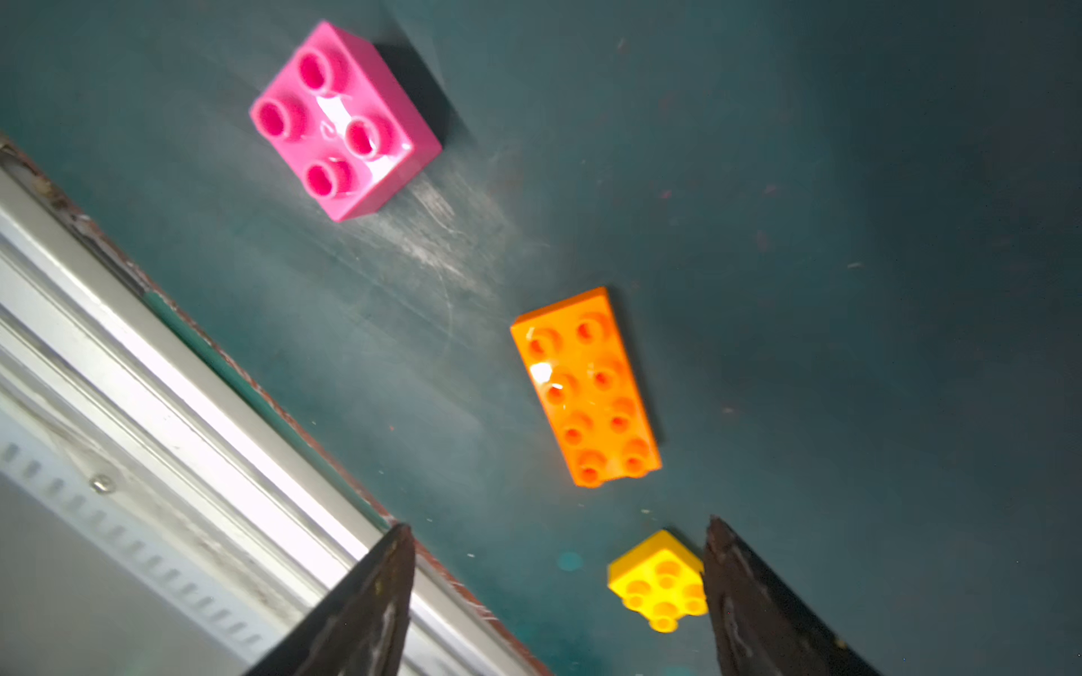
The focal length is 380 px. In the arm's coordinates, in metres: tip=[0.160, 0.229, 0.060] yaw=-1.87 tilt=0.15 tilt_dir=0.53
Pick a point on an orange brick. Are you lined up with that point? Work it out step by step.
Orange brick: pixel (585, 386)
Spot straight below the gripper: (569, 452)
Error right in the picture ≈ 0.004 m
Error up in the picture ≈ 0.023 m
Picture right, in the arm's axes = (cos(yaw), sin(yaw)) = (cos(-1.87), sin(-1.87)) = (-0.295, -0.956)
Picture up, in the arm's axes = (-sin(yaw), cos(yaw)) = (0.956, -0.295)
Move = error right × picture right + error up × picture up = 0.004 × (-0.295, -0.956) + 0.023 × (0.956, -0.295) = (0.021, -0.011) m
Goal = tip + move = (0.160, 0.229) + (0.021, -0.011) = (0.181, 0.218) m
Distance to move = √(0.021² + (-0.011)²) = 0.024 m
Lined up (within 0.02 m)? 0.024 ≥ 0.02, so no
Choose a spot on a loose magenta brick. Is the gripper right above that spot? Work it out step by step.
Loose magenta brick: pixel (346, 119)
Spot straight below the gripper: (569, 452)
Error right in the picture ≈ -0.058 m
Error up in the picture ≈ 0.095 m
Picture right, in the arm's axes = (cos(yaw), sin(yaw)) = (cos(-1.87), sin(-1.87)) = (-0.295, -0.956)
Picture up, in the arm's axes = (-sin(yaw), cos(yaw)) = (0.956, -0.295)
Move = error right × picture right + error up × picture up = -0.058 × (-0.295, -0.956) + 0.095 × (0.956, -0.295) = (0.108, 0.027) m
Goal = tip + move = (0.160, 0.229) + (0.108, 0.027) = (0.268, 0.256) m
Distance to move = √(0.108² + 0.027²) = 0.111 m
Lined up (within 0.02 m)? 0.111 ≥ 0.02, so no
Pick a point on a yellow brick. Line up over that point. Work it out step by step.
Yellow brick: pixel (660, 579)
Spot straight below the gripper: (569, 452)
Error right in the picture ≈ 0.038 m
Error up in the picture ≈ -0.057 m
Picture right, in the arm's axes = (cos(yaw), sin(yaw)) = (cos(-1.87), sin(-1.87)) = (-0.295, -0.956)
Picture up, in the arm's axes = (-sin(yaw), cos(yaw)) = (0.956, -0.295)
Move = error right × picture right + error up × picture up = 0.038 × (-0.295, -0.956) + (-0.057) × (0.956, -0.295) = (-0.066, -0.020) m
Goal = tip + move = (0.160, 0.229) + (-0.066, -0.020) = (0.094, 0.209) m
Distance to move = √((-0.066)² + (-0.020)²) = 0.069 m
Lined up before moving (within 0.02 m)? 0.069 ≥ 0.02, so no
